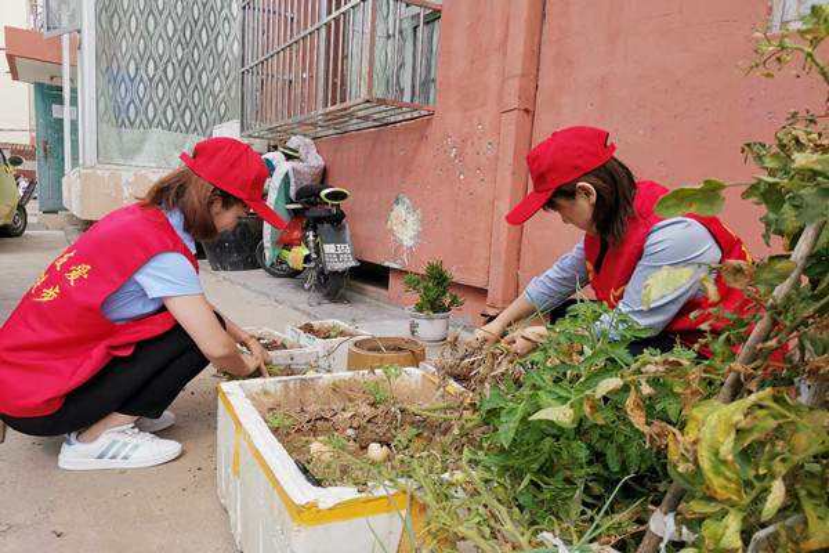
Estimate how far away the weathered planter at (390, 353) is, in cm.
239.5
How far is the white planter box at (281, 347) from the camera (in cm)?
268.0
